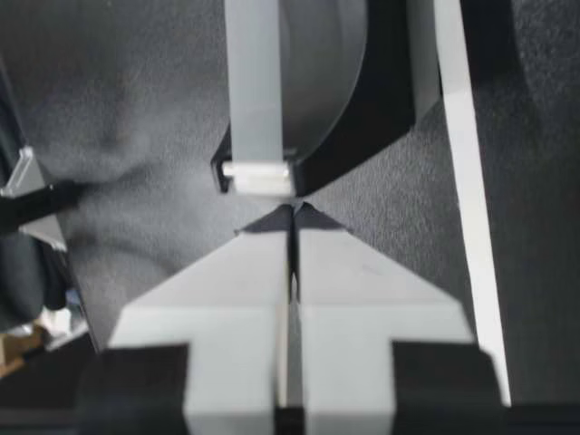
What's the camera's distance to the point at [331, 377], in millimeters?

Roughly 59 mm from the viewpoint.

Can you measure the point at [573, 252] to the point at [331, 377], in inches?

That's roughly 5.5 in.

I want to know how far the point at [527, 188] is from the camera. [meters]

It's about 0.174 m away.

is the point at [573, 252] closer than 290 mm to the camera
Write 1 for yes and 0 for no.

1

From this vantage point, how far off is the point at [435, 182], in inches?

It's 7.7 in away.

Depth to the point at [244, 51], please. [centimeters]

Estimated at 15.0 cm.

